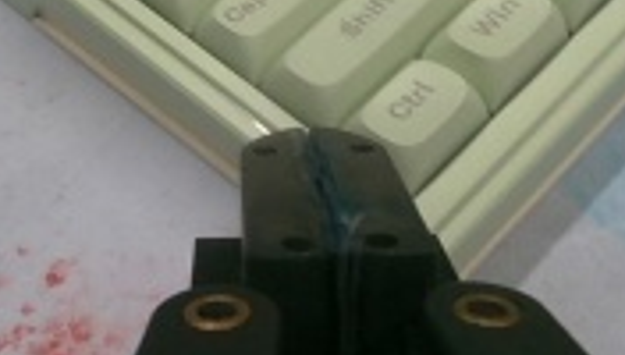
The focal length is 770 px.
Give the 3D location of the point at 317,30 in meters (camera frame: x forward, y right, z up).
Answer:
(0.145, 0.001, 0.027)

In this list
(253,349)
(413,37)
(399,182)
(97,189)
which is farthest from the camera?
(97,189)

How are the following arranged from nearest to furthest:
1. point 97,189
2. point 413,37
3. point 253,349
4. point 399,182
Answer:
point 253,349
point 399,182
point 413,37
point 97,189

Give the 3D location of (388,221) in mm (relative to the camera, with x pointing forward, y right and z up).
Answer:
(89, 9, -5)

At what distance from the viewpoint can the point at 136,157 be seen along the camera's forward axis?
172 mm

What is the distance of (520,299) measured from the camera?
3.20 inches

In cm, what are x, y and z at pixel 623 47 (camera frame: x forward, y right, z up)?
(14.8, 5.7, 2.4)

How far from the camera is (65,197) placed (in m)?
0.169

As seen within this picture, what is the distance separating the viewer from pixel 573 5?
0.484ft

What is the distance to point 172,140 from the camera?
0.570ft

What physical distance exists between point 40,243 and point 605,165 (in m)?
0.118

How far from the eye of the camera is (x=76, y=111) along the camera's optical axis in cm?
18.1

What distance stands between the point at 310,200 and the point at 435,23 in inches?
2.55

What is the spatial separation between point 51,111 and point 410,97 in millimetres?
91

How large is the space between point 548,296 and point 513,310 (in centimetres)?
7.1

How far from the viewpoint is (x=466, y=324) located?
0.076 m

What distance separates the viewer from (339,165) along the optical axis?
0.103 metres

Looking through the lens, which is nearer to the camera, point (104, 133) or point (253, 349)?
point (253, 349)

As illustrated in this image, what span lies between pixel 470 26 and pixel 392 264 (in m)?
0.073

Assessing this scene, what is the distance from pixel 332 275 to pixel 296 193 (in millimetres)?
16

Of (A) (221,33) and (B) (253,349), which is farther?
(A) (221,33)

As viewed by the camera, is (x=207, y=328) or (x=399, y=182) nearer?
(x=207, y=328)

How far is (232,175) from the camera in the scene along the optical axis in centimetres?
16.2
